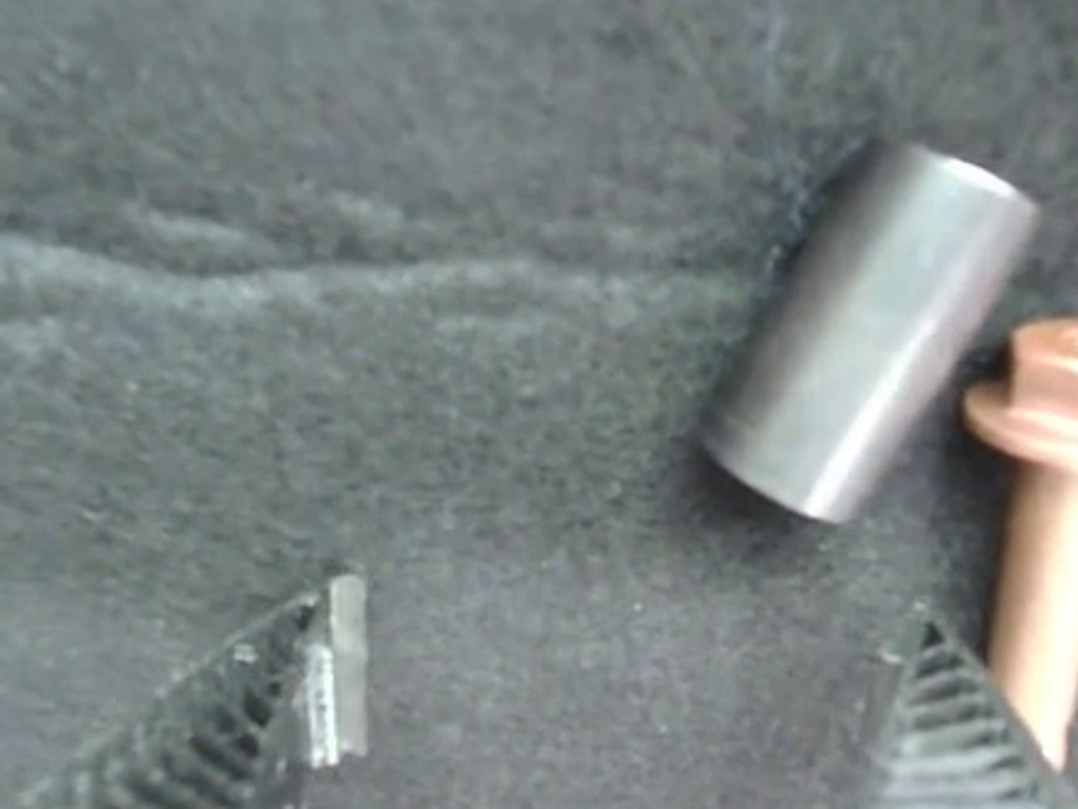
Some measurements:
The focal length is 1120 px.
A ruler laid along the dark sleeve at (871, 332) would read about 4 centimetres.
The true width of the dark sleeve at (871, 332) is 2 centimetres.
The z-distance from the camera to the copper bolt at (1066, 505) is 13 centimetres.
